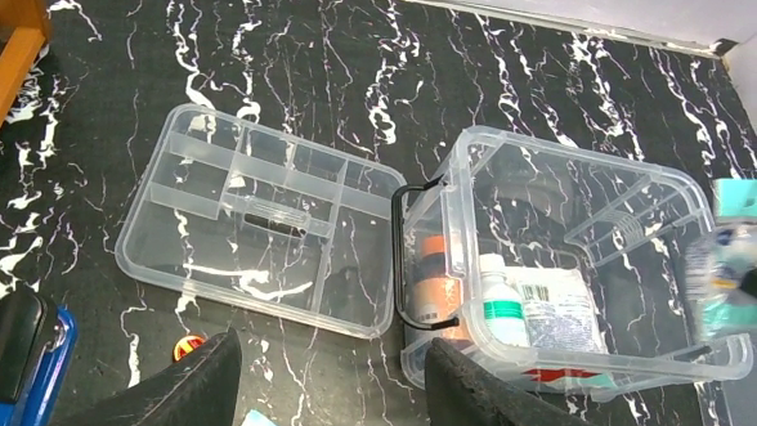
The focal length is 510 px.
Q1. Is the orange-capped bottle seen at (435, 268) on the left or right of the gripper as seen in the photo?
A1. right

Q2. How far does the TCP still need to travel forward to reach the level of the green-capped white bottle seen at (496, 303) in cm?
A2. 16.3

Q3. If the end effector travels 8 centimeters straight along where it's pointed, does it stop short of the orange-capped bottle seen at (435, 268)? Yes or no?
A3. Yes.

